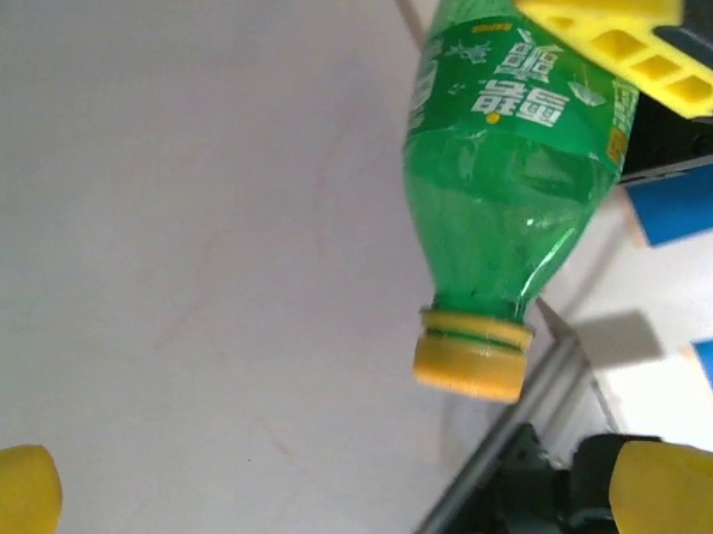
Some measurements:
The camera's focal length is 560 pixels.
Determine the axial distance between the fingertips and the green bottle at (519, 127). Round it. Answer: Around 7 cm to go.
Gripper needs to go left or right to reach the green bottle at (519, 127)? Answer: Right!
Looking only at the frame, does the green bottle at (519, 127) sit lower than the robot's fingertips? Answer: No.
